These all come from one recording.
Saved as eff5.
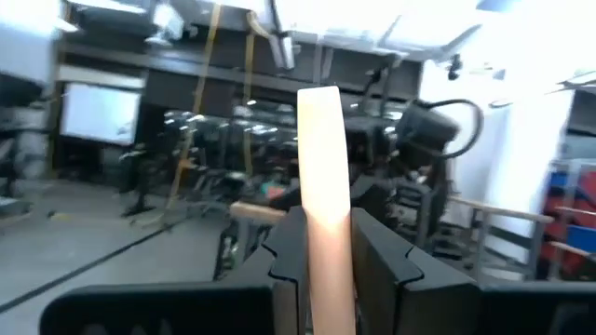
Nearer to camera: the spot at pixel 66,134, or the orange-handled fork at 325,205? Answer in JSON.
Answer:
{"answer": "orange-handled fork at 325,205"}
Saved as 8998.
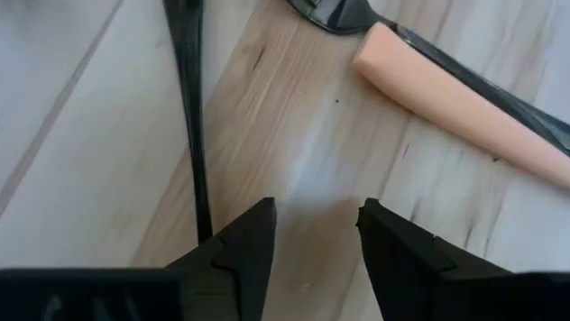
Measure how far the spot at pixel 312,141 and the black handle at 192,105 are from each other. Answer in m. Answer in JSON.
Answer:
{"answer_m": 0.04}
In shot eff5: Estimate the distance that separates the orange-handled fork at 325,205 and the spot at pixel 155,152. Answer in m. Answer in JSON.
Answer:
{"answer_m": 3.96}
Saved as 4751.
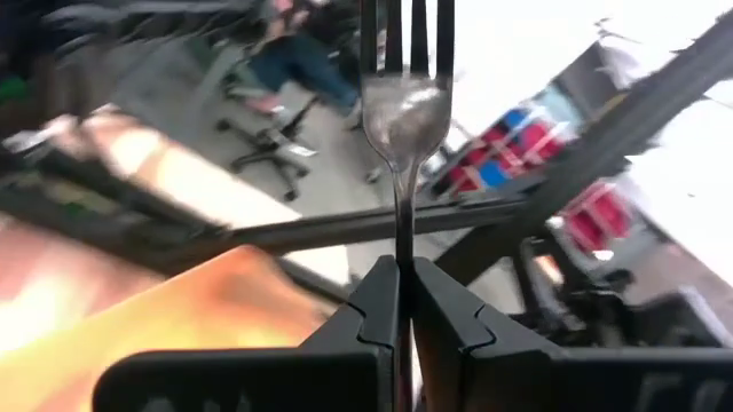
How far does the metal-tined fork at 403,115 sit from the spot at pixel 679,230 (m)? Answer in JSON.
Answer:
{"answer_m": 4.28}
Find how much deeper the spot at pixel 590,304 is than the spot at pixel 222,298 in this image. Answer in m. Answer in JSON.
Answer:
{"answer_m": 0.15}
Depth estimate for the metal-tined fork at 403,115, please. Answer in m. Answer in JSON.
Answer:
{"answer_m": 0.10}
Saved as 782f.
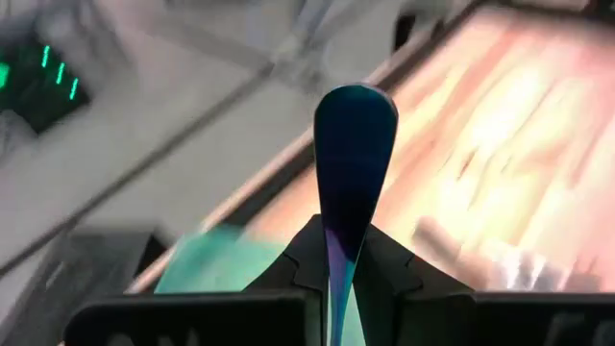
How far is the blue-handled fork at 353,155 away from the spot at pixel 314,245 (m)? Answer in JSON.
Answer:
{"answer_m": 0.03}
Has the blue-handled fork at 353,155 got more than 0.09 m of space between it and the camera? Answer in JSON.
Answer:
{"answer": false}
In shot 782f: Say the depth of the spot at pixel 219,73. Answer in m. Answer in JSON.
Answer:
{"answer_m": 2.30}
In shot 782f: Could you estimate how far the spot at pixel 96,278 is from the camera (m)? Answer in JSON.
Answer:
{"answer_m": 0.64}
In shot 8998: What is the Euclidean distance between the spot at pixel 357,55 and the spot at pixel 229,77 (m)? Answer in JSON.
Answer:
{"answer_m": 0.05}
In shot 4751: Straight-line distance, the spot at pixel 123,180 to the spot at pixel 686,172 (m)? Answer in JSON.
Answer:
{"answer_m": 4.45}
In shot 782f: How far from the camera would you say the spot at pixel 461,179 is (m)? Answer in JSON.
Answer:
{"answer_m": 0.35}
